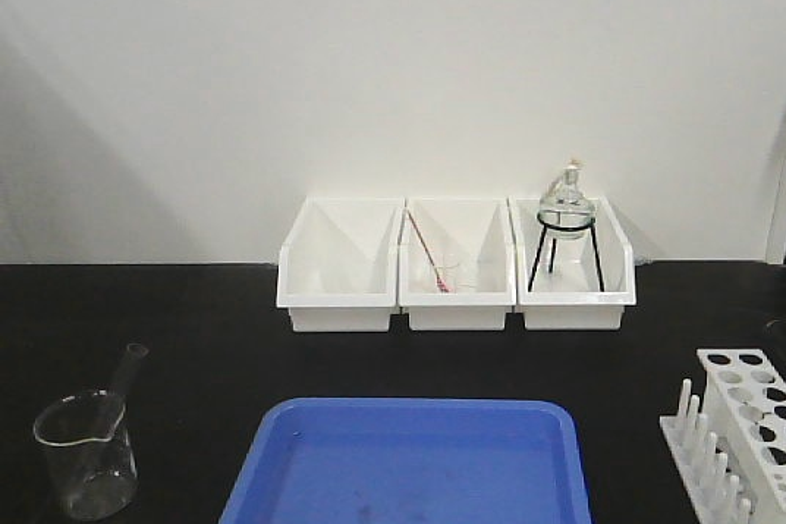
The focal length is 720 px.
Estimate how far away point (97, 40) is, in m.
1.023
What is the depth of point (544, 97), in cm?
106.4
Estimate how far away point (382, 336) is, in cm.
97.4
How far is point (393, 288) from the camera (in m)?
0.945
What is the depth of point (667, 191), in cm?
111.9
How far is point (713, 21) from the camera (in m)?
1.029
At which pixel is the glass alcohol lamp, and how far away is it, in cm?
(562, 210), 102.7 cm
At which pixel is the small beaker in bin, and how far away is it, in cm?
(440, 275), 107.1 cm
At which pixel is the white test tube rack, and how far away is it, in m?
(767, 476), 0.613 m
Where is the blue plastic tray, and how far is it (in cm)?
(323, 486), 72.7 cm
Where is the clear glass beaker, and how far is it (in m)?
(94, 467), 0.706 m
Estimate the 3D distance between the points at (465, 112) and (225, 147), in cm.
36.8
